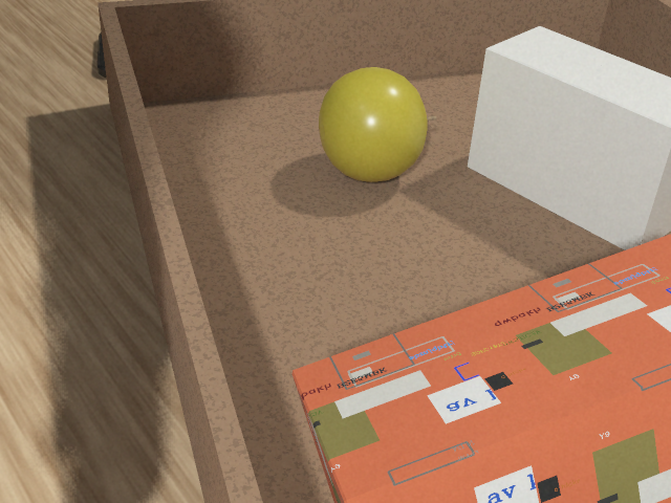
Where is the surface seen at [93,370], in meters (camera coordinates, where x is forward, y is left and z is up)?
(0.432, 0.116, -0.057)

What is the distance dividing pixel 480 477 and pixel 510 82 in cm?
32.6

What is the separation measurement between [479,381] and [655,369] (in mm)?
54

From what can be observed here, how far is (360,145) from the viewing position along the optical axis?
0.529m

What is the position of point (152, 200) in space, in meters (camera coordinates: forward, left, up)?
(0.417, 0.085, 0.024)

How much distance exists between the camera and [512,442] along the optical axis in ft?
0.861

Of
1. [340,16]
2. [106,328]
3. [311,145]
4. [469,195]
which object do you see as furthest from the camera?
[340,16]

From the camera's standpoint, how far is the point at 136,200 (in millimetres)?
510

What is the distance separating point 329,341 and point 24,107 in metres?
0.318

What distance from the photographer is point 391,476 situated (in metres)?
0.259

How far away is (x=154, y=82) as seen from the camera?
63.4 centimetres

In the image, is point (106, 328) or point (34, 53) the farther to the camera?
point (34, 53)

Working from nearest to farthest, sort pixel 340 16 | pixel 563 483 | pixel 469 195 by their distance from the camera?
pixel 563 483
pixel 469 195
pixel 340 16

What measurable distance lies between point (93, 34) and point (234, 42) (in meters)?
0.165

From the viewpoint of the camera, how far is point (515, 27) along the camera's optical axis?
698mm

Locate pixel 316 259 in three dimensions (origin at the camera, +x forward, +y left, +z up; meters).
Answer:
(0.505, 0.011, -0.004)

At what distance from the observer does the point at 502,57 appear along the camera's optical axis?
0.534 m

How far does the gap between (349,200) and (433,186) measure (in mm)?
57

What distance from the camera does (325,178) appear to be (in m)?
0.573

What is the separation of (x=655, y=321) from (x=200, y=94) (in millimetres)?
431

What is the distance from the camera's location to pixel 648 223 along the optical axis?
20.01 inches

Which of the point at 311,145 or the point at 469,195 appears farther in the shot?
the point at 311,145
